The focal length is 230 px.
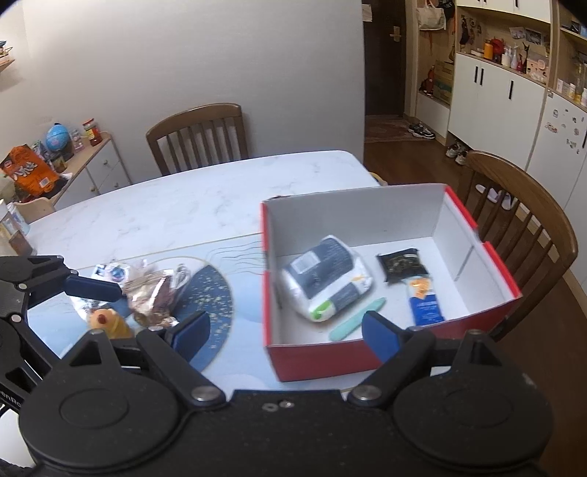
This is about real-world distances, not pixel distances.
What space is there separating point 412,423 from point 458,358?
3.8 centimetres

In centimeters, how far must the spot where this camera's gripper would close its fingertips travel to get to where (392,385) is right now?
8.0

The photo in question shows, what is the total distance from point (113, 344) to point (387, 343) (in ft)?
0.404

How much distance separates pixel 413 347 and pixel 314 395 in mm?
46

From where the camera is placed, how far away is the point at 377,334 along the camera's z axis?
10.7 cm

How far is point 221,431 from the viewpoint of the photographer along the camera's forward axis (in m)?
0.040

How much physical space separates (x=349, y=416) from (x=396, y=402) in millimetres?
15

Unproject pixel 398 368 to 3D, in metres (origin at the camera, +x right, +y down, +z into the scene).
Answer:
(0.038, 0.042, 0.063)

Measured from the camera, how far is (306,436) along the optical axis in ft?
0.131

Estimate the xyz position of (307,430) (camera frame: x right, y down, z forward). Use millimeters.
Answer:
(5, 45, 42)

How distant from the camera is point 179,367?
2.47 inches

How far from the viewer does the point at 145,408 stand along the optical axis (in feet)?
0.134

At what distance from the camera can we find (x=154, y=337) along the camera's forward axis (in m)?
0.080

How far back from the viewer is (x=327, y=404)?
0.168ft

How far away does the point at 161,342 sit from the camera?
0.077 meters

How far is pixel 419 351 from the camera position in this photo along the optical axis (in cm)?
7.1

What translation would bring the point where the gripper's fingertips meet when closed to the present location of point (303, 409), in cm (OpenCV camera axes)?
(0.3, 0.7, -8.0)

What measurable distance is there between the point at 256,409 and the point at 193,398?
0.060 feet

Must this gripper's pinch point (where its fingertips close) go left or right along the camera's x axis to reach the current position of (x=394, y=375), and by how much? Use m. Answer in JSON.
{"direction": "right", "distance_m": 0.034}

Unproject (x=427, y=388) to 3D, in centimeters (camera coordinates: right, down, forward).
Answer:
(4.2, 4.3, 4.9)
